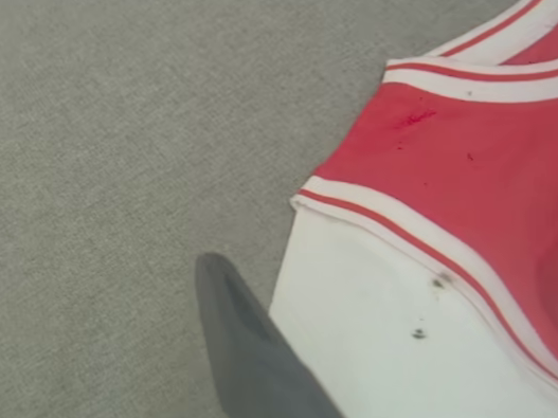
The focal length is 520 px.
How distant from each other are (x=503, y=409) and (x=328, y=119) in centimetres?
14.8

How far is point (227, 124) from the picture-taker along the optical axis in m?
0.279

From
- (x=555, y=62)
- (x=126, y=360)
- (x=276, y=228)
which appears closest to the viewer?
(x=126, y=360)

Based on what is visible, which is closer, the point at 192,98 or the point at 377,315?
the point at 377,315

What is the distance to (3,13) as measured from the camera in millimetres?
334

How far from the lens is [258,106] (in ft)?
0.936

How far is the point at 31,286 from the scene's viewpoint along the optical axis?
0.231 meters

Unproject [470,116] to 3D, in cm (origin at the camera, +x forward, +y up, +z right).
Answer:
(27.5, 4.2, 8.5)

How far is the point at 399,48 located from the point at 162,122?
0.130 m

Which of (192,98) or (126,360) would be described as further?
(192,98)

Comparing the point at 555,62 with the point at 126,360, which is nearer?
the point at 126,360

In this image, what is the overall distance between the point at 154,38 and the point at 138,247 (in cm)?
13.7

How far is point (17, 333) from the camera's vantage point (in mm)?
220

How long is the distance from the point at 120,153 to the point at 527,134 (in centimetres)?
18.8

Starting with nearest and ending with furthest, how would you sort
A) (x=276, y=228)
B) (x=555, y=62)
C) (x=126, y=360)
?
(x=126, y=360) → (x=276, y=228) → (x=555, y=62)

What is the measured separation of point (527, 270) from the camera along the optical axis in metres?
0.239

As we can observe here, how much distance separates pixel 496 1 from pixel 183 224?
0.210 metres

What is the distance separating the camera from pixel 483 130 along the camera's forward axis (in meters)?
0.271

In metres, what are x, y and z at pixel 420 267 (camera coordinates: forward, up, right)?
(0.238, -0.024, 0.056)

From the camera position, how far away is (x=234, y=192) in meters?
0.261

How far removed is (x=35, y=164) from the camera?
0.861ft

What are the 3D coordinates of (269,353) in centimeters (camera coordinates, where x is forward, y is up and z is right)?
(8.2, -2.2, -0.1)

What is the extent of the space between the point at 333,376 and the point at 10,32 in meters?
0.290
